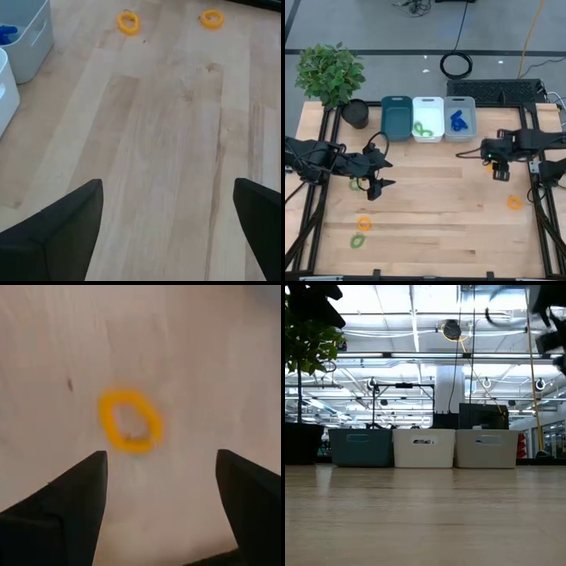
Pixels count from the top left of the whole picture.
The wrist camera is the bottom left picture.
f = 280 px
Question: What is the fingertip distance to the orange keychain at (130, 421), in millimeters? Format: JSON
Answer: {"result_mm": 114}

